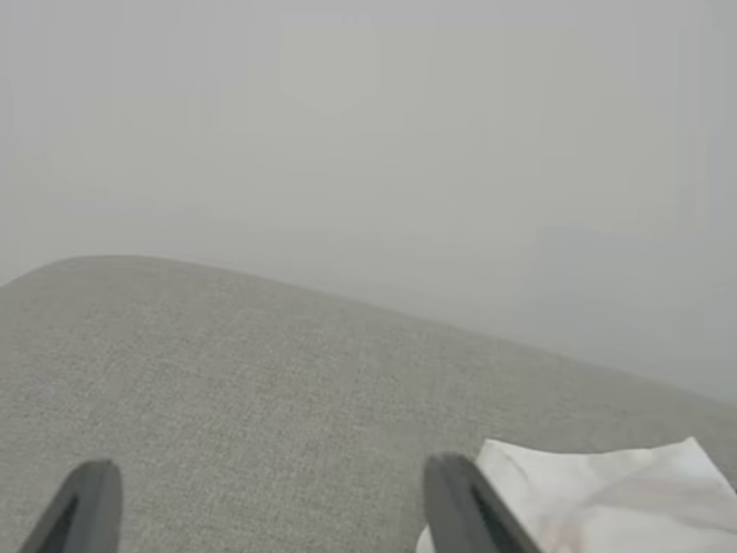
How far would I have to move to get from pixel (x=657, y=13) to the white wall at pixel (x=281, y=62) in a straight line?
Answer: Around 25.0 centimeters
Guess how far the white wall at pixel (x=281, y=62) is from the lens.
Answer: Around 56.7 centimeters
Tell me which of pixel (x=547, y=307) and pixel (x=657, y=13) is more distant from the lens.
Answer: Pixel (x=547, y=307)
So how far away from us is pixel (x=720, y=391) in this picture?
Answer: Around 62.4 centimeters
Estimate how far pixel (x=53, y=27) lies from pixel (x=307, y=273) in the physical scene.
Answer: Around 27.4 centimeters
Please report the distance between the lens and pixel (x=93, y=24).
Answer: Around 57.6 centimeters
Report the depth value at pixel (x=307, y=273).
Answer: Around 62.6 centimeters
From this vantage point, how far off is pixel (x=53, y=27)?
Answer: Around 58.3 centimeters
